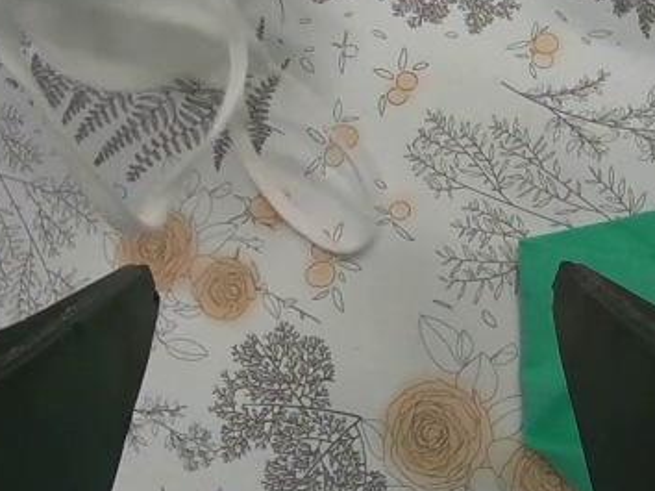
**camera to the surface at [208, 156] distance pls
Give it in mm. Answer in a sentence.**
From the lens, the surface at [208, 156] is about 334 mm away.

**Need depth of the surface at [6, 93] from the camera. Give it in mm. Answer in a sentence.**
Looking through the camera, the surface at [6, 93] is about 382 mm away.

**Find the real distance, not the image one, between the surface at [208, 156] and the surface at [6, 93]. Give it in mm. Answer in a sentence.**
The 3D distance between the surface at [208, 156] and the surface at [6, 93] comes to 129 mm.

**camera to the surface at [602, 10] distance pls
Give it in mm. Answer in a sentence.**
The distance between the camera and the surface at [602, 10] comes out to 293 mm.

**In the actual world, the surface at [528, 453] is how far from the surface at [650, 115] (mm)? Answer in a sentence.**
The distance of the surface at [528, 453] from the surface at [650, 115] is about 137 mm.

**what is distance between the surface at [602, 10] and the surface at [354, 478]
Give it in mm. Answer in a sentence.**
A string stretched from the surface at [602, 10] to the surface at [354, 478] would measure 214 mm.

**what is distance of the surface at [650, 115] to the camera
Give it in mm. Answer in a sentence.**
Seen from the camera, the surface at [650, 115] lies at a depth of 276 mm.

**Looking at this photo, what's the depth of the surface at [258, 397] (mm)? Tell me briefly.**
The surface at [258, 397] is at a depth of 300 mm.

